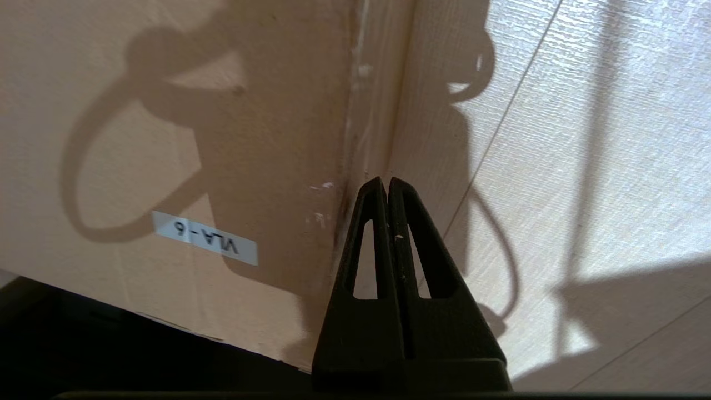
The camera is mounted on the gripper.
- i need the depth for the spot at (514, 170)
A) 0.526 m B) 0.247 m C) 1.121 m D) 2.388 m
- B) 0.247 m
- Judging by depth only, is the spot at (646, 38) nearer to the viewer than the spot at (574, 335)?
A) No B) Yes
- B) Yes
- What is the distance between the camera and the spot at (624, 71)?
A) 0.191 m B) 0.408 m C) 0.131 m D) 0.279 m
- A) 0.191 m
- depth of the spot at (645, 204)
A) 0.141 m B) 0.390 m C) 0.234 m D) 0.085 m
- C) 0.234 m
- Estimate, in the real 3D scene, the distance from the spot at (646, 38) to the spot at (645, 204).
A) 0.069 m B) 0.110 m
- B) 0.110 m
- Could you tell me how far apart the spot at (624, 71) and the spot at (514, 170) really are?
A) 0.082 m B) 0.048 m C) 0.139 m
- A) 0.082 m
